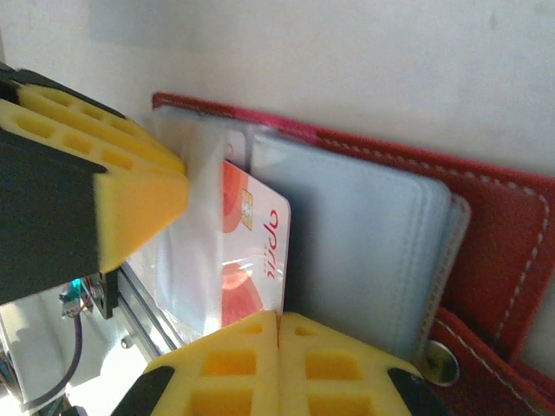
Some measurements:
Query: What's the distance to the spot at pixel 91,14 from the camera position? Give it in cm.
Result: Measured from the camera, the spot at pixel 91,14 is 20.5 cm away.
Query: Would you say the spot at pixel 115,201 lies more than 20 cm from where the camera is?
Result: no
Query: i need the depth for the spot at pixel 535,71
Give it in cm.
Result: Measured from the camera, the spot at pixel 535,71 is 6.2 cm away.
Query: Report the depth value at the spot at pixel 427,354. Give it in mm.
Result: The spot at pixel 427,354 appears at a camera distance of 81 mm.
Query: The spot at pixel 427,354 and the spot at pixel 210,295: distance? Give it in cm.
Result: The vector from the spot at pixel 427,354 to the spot at pixel 210,295 has a length of 7.8 cm.
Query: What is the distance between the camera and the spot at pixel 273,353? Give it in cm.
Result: The estimated depth of the spot at pixel 273,353 from the camera is 6.8 cm.
